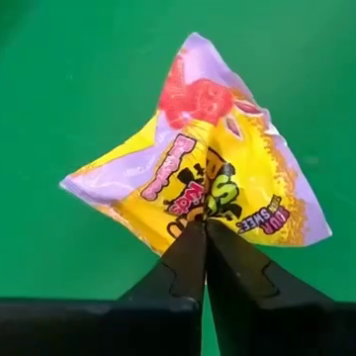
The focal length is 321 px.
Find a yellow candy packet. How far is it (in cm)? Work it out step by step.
Pixel: (205, 169)
Opposite edges: (156, 253), (272, 121)
Size in the image = √((272 - 156)² + (253 - 121)²) = 176 px
Real size ≈ 5.7 cm
Depth = focal length × real size / size in the image = 321 × 5.7 / 176 = 10.4 cm
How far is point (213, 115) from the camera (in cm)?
10.4
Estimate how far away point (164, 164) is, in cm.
10.3
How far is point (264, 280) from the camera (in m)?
0.06
